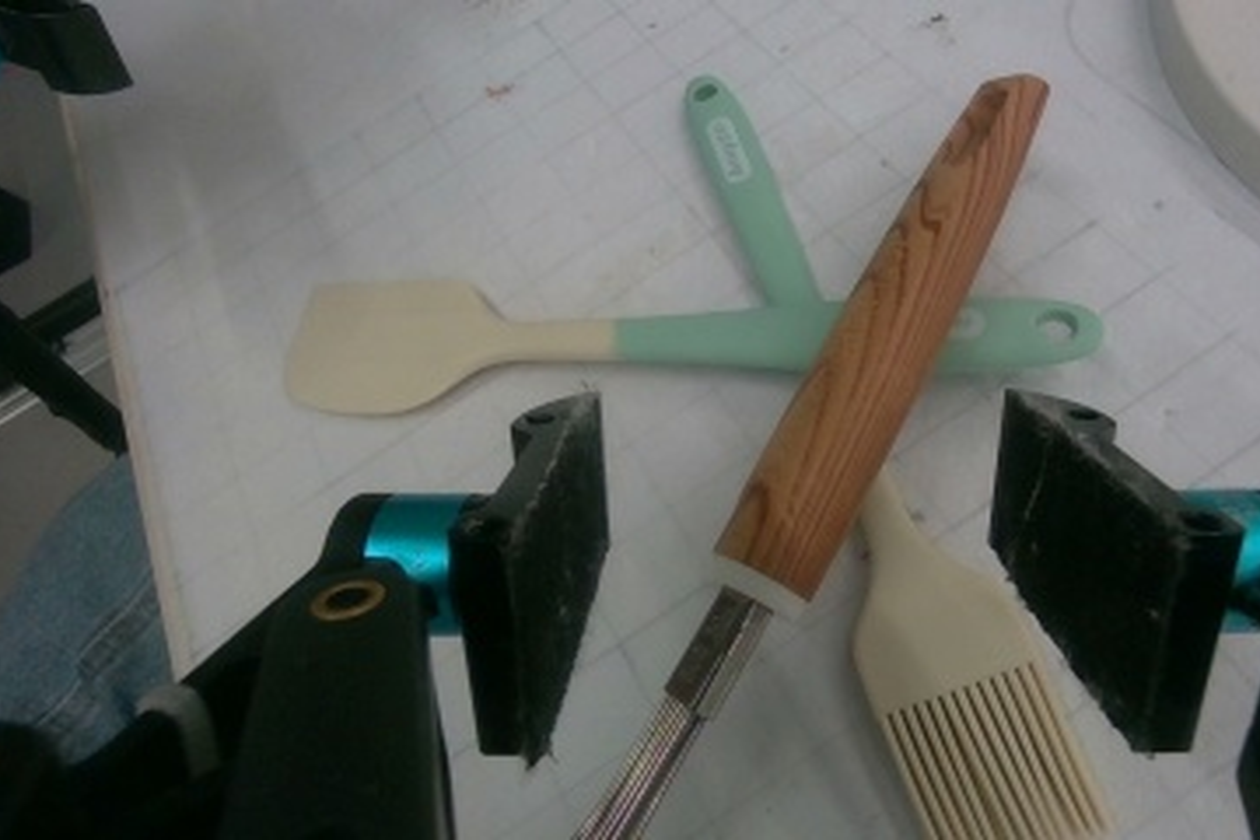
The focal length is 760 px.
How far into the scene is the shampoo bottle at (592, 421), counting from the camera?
Not in this picture.
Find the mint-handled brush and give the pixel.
(971, 719)
